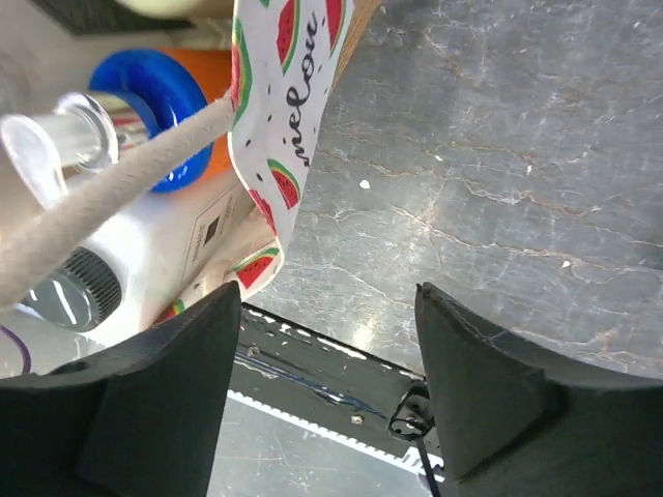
Between the spot at 572,55 and the spot at 386,440, the object deeper in the scene is the spot at 386,440.
In the comparison between the spot at 465,370 and the spot at 46,153, the closer to the camera is the spot at 465,370.
From the lens, the spot at 400,449 is about 42 cm away.
The camera is separated from the spot at 480,265 by 31 cm.
From the spot at 465,370 to the spot at 400,449 it is 37 cm.
In the real scene, the spot at 46,153 and the spot at 572,55 are separated by 27 cm, point to point.
The direct distance between the spot at 645,206 and the spot at 386,440 works out to 31 cm.
